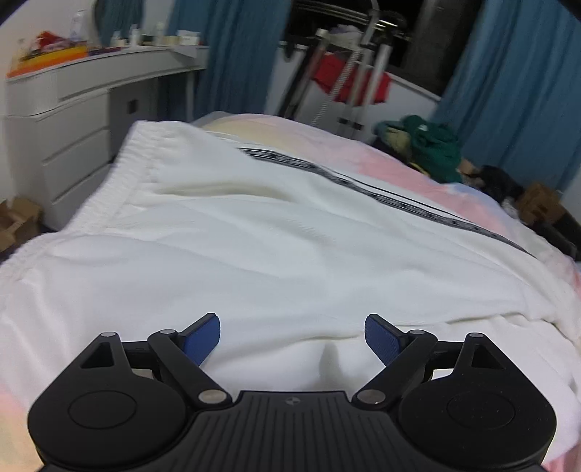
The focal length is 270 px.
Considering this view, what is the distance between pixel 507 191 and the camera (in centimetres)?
120.3

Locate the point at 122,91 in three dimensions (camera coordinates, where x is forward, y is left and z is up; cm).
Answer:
(122.4, 108.3, 98.6)

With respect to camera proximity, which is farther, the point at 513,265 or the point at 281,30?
the point at 281,30

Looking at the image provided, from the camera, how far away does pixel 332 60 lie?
107.1 cm

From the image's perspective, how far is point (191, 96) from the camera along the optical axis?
1.505 metres

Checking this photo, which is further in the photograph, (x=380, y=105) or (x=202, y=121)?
(x=380, y=105)

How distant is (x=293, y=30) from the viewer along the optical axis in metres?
1.445

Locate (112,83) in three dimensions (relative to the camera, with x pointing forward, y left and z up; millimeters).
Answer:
(769, 760, 685)

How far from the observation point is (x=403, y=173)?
54.0 centimetres

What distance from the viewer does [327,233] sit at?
11.11 inches

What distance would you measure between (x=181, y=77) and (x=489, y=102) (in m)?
2.053

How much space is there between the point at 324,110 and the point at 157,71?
864mm

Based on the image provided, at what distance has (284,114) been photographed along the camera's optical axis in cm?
93.0

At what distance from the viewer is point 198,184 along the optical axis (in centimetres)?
27.4

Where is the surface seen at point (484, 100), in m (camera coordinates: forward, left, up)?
(1.253, -1.219, 0.968)

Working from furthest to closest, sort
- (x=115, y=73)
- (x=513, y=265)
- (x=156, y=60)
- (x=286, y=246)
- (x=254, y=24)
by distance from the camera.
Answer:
(x=254, y=24), (x=156, y=60), (x=115, y=73), (x=513, y=265), (x=286, y=246)

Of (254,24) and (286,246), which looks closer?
(286,246)

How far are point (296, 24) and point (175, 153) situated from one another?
189.5 centimetres

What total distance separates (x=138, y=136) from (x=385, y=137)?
1.430m

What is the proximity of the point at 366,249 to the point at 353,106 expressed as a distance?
1.195 meters

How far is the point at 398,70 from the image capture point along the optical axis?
1.376 m

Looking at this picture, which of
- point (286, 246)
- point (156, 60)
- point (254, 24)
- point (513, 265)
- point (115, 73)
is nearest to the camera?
point (286, 246)

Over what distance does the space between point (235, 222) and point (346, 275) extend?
11.6 cm
